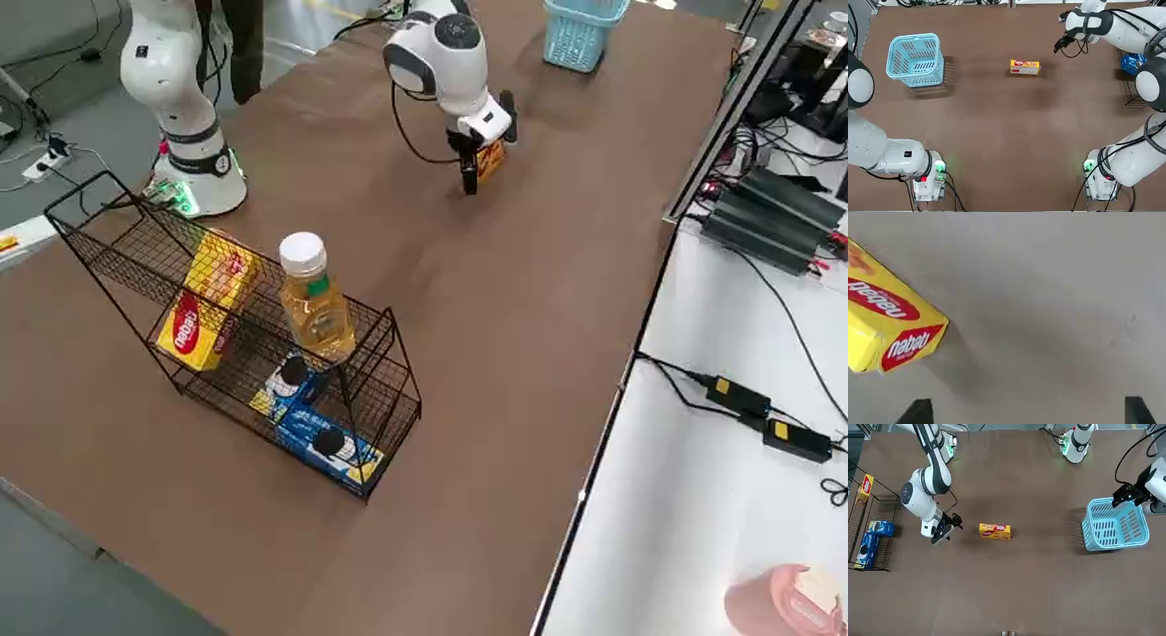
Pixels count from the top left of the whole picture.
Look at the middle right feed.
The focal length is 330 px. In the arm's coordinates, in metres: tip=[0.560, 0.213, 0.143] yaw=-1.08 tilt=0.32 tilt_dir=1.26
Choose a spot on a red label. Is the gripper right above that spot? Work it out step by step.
Red label: at (860, 290)
Spot straight below the gripper: (1076, 364)
Offset right in the image ≈ -0.180 m
Offset up in the image ≈ 0.067 m
Image right, in the arm's axes = (cos(yaw), sin(yaw)) = (cos(-1.08), sin(-1.08)) = (0.471, -0.882)
Image up, in the arm's axes = (-sin(yaw), cos(yaw)) = (0.882, 0.471)
Move = offset right × image right + offset up × image up = -0.180 × (0.471, -0.882) + 0.067 × (0.882, 0.471) = (-0.026, 0.190) m
Target = tip + move = (0.560, 0.213) + (-0.026, 0.190) = (0.534, 0.403) m
Length of the move = √((-0.026)² + 0.190²) = 0.192 m
Lined up (within 0.02 m)? 0.192 ≥ 0.02, so no
